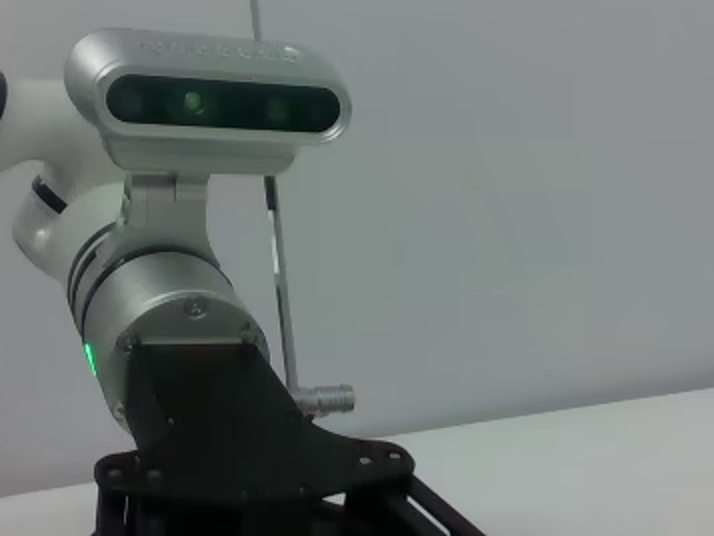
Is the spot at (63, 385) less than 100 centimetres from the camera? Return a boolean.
True
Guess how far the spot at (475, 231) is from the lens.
Depth: 88.3 centimetres.
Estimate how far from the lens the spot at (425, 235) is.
Somewhere near 87.8 centimetres.
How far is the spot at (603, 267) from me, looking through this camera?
The depth is 90.5 centimetres.
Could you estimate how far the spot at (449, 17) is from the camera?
Somewhere near 85.3 centimetres.
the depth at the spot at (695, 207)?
91.0 centimetres.
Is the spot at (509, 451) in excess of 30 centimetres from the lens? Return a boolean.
True
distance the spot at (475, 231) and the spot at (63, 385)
About 31.4 centimetres.
